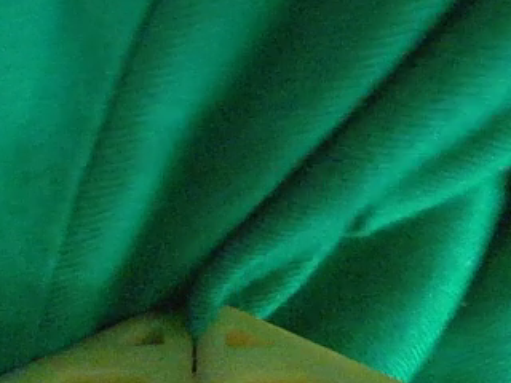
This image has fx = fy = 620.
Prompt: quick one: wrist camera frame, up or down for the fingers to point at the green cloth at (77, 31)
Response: up

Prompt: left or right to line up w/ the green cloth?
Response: left

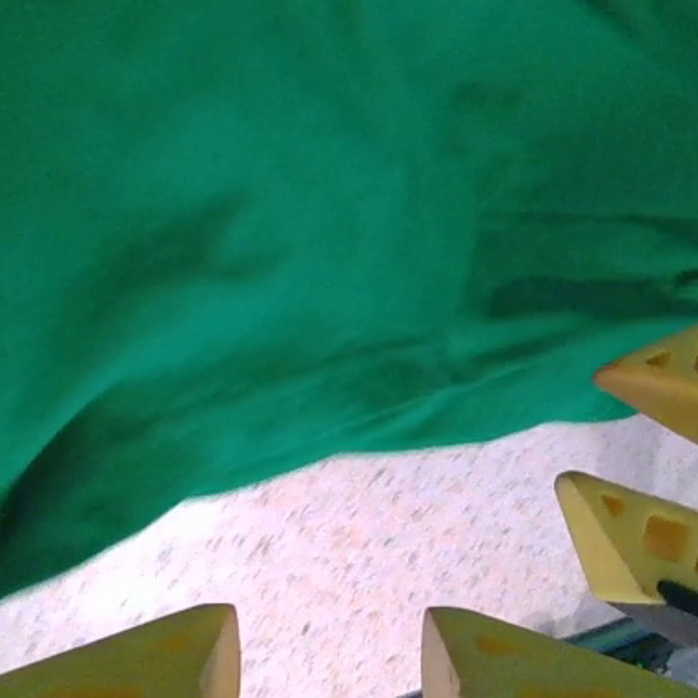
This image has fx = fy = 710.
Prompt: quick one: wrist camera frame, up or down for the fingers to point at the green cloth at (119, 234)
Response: up

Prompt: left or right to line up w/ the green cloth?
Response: left

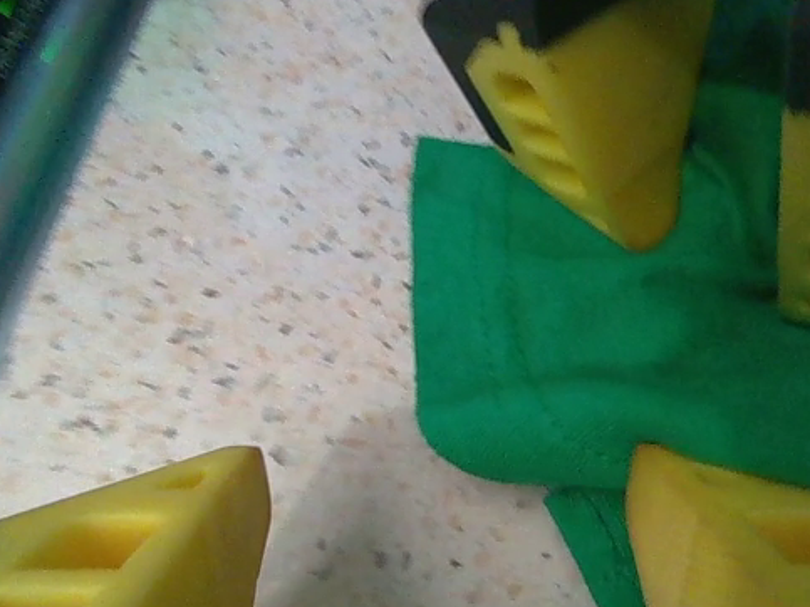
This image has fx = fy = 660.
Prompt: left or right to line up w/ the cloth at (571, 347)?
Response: right

